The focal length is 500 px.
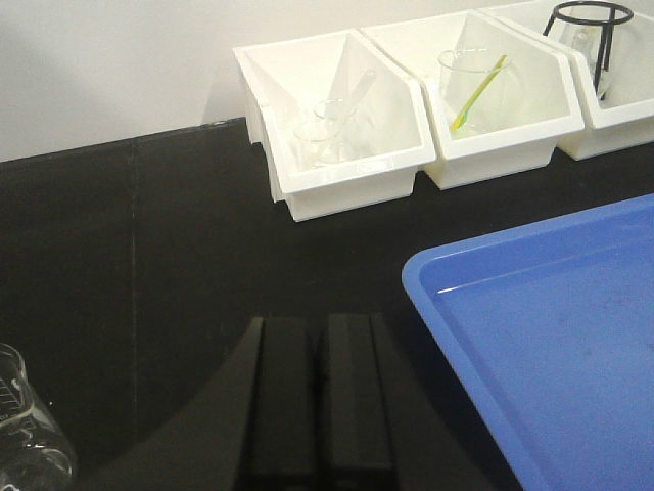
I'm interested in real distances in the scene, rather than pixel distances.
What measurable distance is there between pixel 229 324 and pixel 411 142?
245 millimetres

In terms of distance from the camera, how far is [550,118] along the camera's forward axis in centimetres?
52.5

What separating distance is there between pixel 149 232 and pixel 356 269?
0.719ft

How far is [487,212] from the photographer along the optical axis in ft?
1.645

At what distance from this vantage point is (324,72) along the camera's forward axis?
25.09 inches

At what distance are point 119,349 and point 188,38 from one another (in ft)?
1.321

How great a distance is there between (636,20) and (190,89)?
21.51 inches

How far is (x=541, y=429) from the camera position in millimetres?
324

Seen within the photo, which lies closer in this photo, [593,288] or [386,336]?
[386,336]

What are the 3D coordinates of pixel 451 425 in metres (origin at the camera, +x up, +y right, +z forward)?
(-0.131, 0.090, 0.335)

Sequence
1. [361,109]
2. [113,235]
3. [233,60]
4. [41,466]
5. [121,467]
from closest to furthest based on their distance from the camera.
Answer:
[121,467]
[41,466]
[113,235]
[361,109]
[233,60]

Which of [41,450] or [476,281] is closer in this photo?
[41,450]

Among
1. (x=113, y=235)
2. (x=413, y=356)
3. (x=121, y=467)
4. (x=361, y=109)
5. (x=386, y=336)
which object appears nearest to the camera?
(x=121, y=467)

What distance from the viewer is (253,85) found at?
516 mm

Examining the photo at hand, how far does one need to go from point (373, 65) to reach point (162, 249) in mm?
297

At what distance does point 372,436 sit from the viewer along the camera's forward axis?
0.251ft

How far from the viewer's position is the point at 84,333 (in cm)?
42.0

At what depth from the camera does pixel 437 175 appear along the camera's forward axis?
52.9 centimetres

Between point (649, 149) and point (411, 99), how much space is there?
29.3 centimetres

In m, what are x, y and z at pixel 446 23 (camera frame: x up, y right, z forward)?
(0.257, 0.167, 0.642)

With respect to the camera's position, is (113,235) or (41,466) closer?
(41,466)

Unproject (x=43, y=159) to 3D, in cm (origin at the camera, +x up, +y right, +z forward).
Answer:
(8.7, -35.0, 65.8)

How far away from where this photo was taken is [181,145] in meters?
0.658
